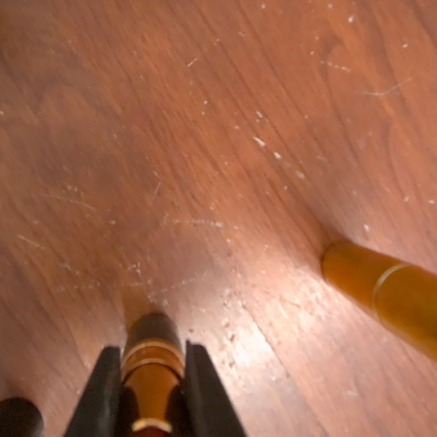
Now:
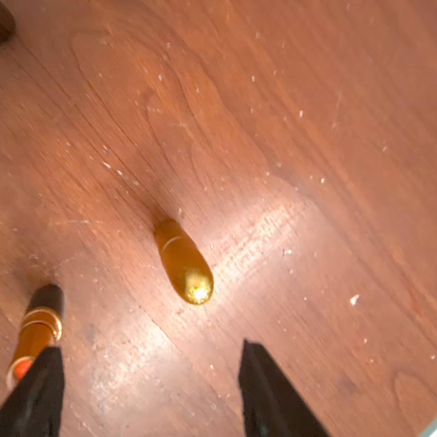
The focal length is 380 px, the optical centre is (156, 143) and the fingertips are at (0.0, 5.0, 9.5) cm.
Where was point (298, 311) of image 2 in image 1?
out of view
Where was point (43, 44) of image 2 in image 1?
out of view
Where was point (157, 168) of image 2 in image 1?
[334, 156]
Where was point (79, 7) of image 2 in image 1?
out of view
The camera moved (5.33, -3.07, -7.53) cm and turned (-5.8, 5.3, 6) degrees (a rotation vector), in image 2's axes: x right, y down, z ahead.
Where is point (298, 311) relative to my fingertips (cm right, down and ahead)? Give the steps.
Same point in image 1: out of view, so can't triangulate
Depth by eye ≈ 24.4 cm
Right of the camera ≈ 9.1 cm
Down from the camera ≈ 10.1 cm
From the fingertips = (right, down, depth) - fingertips = (9.1, 10.1, 24.4) - (0.0, 5.0, 9.5) = (9.1, 5.1, 14.9) cm
If I closed now, would that point be between the fingertips? no
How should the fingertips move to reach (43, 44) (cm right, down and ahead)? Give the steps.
Same point in image 1: out of view, so can't triangulate
Depth by eye ≈ 21.1 cm
Right of the camera ≈ -6.3 cm
Down from the camera ≈ -5.2 cm
From the fingertips = (right, down, depth) - fingertips = (-6.3, -5.2, 21.1) - (0.0, 5.0, 9.5) = (-6.3, -10.2, 11.6) cm
If I closed now, would that point be between the fingertips? no
